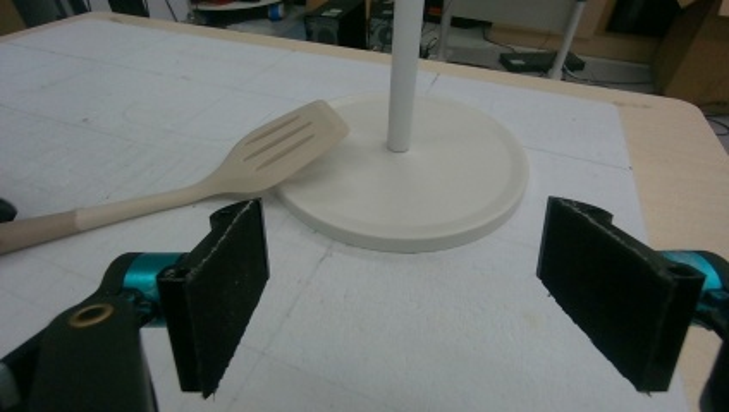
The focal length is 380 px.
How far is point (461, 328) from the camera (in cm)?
19.9
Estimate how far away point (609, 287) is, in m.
0.076
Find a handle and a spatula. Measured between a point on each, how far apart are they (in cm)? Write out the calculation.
Handle: pixel (28, 232), depth ≈ 23.3 cm
Spatula: pixel (279, 148), depth ≈ 27.1 cm
Gap in the image plane ≈ 16.1 cm
Depth gap = 27.1 - 23.3 = 3.8 cm
Distance = √(gap in the image plane² + depth gap²) = √(16.1² + 3.8²) = 16.5 cm
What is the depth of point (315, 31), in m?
1.704
